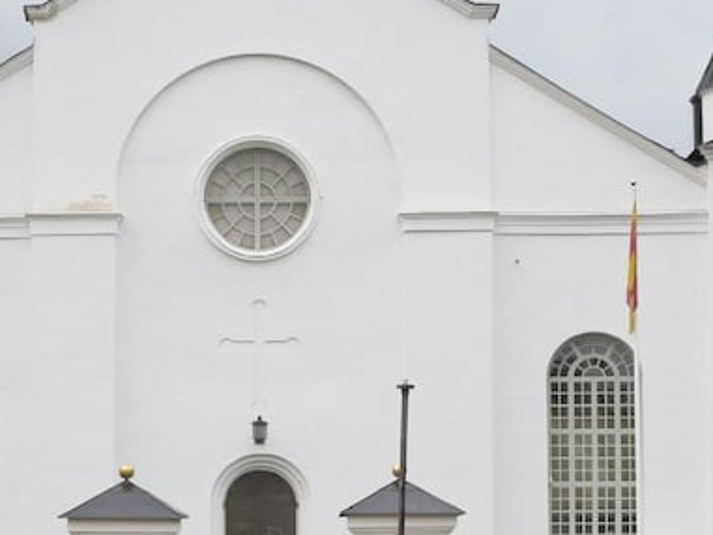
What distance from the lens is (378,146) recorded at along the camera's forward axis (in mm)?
40593

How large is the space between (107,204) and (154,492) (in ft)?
16.4

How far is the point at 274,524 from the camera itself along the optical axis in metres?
40.0

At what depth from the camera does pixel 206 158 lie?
1592 inches

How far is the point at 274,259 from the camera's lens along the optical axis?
40.3m

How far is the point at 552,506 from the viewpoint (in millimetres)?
40591

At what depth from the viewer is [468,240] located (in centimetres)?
4006

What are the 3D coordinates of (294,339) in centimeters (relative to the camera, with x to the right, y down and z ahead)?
(-106, 124, 4017)

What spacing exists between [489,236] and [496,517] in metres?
4.78

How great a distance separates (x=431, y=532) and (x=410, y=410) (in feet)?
28.0

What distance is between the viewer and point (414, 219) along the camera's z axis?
40.1 metres

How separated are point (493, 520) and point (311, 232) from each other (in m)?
5.80

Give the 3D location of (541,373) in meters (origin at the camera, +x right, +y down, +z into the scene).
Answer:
(3.18, 1.81, 40.36)

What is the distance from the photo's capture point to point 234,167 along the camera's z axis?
40.8 m

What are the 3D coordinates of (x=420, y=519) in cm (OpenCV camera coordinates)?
(84, 334, 3116)

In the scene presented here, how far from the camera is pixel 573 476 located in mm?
40648
